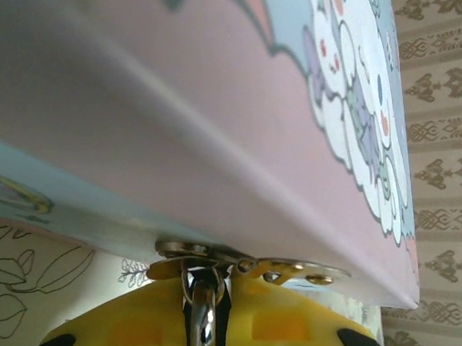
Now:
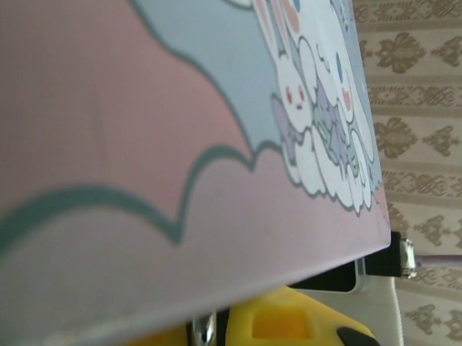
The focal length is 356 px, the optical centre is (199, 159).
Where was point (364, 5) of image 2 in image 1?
[420, 39]
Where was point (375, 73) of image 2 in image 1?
[449, 104]
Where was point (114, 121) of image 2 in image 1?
out of view
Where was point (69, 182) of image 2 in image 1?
out of view
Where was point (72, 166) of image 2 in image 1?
out of view
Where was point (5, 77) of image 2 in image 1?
out of view
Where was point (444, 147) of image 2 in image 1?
out of view
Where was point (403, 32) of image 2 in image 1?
out of view
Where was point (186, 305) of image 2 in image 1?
moved
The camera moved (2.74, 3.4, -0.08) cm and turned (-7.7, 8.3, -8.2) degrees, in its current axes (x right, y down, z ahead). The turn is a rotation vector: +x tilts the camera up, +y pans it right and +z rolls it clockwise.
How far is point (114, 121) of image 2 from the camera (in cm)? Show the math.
Match in image 1: out of view, so can't triangulate
Depth by eye: about 4.5 cm
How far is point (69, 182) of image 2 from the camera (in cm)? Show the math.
Match in image 1: out of view, so can't triangulate
Depth by eye: about 4.0 cm
